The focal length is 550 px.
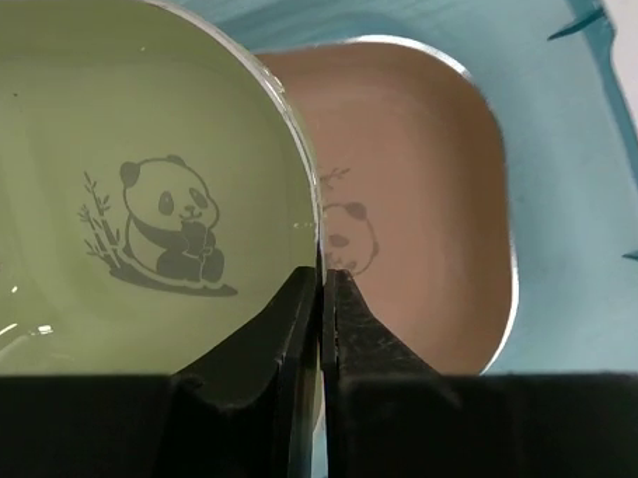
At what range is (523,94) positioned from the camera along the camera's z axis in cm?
27.7

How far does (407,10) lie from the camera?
25.9 centimetres

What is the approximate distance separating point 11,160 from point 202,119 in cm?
5.8

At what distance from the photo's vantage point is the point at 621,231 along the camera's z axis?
299 mm

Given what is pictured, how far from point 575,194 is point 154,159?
230 mm

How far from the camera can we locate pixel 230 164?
0.153 meters

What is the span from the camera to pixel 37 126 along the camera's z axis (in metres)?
0.155

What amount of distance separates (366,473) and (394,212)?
0.670 feet

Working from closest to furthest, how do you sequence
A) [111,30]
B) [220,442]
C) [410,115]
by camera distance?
[220,442] < [111,30] < [410,115]

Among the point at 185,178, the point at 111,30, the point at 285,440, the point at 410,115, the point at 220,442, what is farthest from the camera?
the point at 410,115

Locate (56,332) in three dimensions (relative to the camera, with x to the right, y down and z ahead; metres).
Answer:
(-0.082, 0.029, 0.177)

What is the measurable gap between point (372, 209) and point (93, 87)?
0.396ft

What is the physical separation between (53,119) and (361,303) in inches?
4.04

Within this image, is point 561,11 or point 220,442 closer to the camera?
point 220,442

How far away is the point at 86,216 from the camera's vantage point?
6.52 inches

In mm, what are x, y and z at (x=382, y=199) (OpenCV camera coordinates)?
(27, -17, 230)

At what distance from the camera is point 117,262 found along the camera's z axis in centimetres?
17.1

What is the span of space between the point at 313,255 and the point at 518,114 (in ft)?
0.584

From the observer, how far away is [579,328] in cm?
30.7

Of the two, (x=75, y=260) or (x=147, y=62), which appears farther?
(x=75, y=260)

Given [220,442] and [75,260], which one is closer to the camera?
[220,442]

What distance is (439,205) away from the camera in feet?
0.760

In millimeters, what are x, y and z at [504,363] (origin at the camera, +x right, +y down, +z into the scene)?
(104, 70, 305)
